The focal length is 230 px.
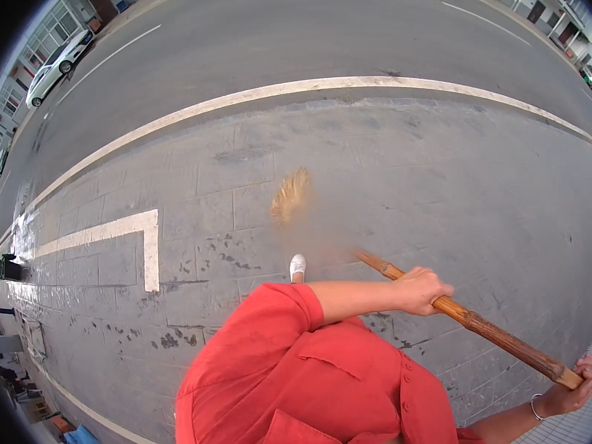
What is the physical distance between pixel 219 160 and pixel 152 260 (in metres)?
0.94

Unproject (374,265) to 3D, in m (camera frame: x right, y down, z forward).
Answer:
(0.180, 0.099, 0.499)

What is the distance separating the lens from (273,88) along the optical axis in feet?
6.00

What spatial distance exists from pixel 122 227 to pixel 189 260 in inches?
34.28

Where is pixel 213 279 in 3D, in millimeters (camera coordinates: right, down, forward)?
(-550, 373, 1407)

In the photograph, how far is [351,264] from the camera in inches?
51.88

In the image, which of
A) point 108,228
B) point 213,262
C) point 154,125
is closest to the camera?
point 213,262

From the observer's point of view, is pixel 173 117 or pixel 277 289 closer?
pixel 277 289

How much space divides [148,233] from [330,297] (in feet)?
5.71

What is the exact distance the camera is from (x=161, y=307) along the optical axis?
1.39 m

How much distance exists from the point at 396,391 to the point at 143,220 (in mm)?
1980

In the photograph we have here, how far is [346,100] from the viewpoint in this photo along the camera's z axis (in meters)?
1.72

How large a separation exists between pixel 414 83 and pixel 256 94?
1551 millimetres

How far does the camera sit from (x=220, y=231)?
58.63 inches

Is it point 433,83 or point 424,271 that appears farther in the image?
point 433,83

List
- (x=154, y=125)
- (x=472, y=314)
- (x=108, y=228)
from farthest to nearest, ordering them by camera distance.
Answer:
(x=154, y=125), (x=108, y=228), (x=472, y=314)

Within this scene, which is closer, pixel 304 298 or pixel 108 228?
pixel 304 298

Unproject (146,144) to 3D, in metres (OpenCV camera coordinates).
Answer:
(-1.553, -0.800, 1.880)

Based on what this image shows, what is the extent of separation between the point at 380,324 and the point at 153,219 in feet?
5.99

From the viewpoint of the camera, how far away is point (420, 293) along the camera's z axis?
1.083 ft

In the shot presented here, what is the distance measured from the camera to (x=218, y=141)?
1.72 metres

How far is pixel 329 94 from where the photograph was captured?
1.77 metres

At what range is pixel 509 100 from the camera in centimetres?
164.7
